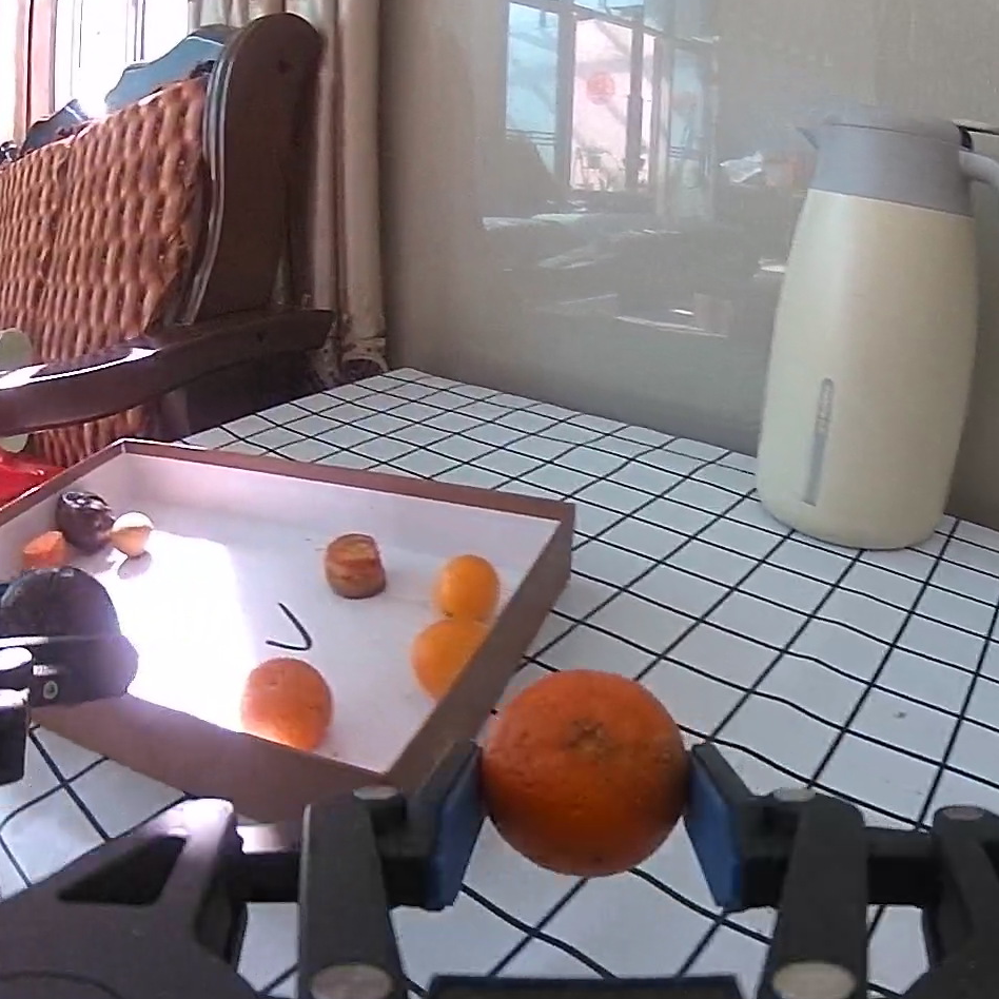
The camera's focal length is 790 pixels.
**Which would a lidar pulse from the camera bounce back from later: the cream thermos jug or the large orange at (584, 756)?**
the cream thermos jug

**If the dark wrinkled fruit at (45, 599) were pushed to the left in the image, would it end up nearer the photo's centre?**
no

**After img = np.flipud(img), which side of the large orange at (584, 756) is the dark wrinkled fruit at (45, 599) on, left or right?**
left

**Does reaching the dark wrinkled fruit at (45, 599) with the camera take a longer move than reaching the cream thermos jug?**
no

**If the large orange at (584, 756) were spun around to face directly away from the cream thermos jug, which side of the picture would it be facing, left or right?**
left

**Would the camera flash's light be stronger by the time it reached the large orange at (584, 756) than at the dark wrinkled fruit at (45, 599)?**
yes

